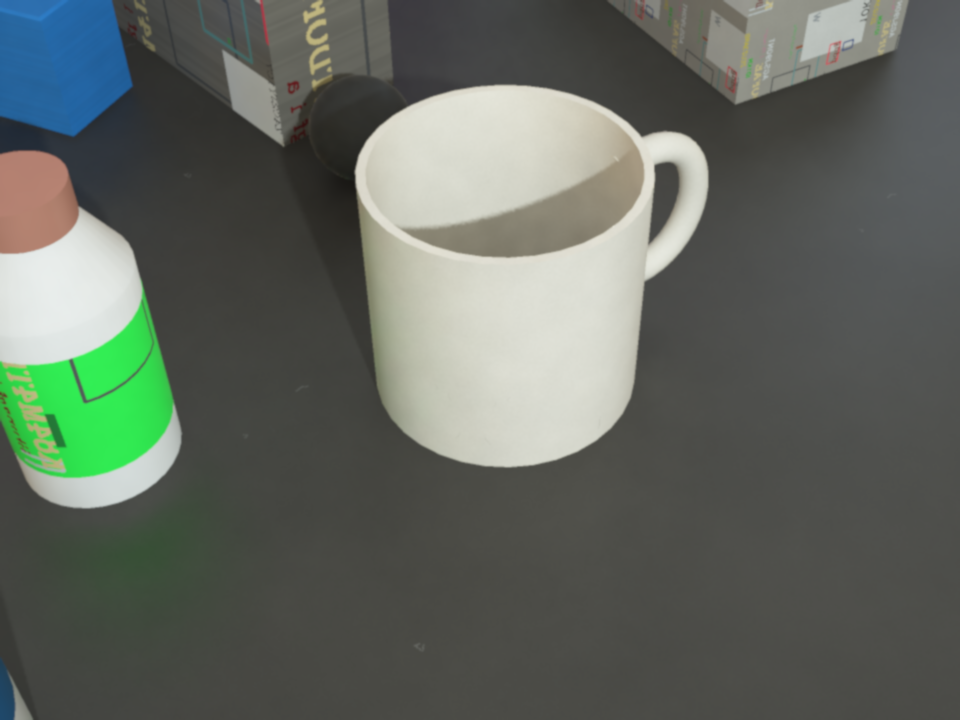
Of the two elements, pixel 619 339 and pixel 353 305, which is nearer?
pixel 619 339

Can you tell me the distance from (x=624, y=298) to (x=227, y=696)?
0.17 m

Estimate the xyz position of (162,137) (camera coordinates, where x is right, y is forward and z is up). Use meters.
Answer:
(-0.139, 0.551, 0.097)

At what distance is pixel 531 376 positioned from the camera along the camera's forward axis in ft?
1.27

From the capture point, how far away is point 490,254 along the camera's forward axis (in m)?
0.47

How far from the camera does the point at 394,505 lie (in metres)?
0.41

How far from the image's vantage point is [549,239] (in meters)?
0.46

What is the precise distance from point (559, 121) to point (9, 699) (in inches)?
9.53

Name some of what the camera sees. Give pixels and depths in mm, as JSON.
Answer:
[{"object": "bottle", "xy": [76, 346], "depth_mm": 360}]

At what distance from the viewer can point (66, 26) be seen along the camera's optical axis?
1.728 ft

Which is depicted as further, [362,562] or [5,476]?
[5,476]

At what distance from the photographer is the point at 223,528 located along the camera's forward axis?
399 mm

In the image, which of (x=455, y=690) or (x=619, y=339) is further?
(x=619, y=339)

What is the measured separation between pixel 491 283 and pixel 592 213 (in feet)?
0.29

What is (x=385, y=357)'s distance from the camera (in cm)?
41.1

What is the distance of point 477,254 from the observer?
1.524ft

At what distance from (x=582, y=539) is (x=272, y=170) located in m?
0.23

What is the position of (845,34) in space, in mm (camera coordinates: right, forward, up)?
(164, 568, 146)
